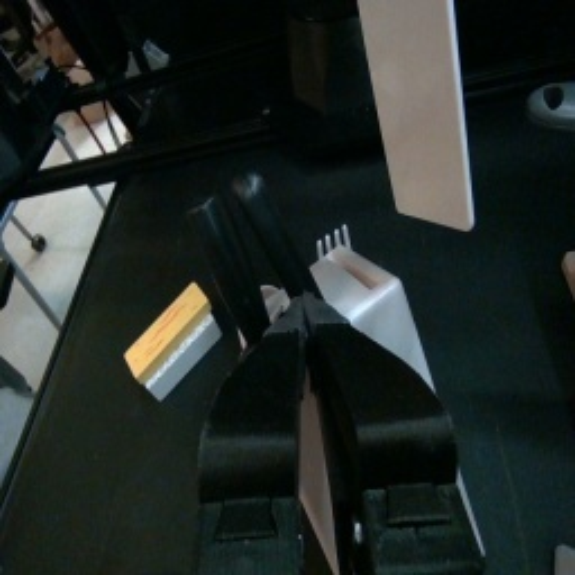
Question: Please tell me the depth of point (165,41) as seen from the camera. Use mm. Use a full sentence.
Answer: Relative to the camera, point (165,41) sits at a depth of 665 mm.

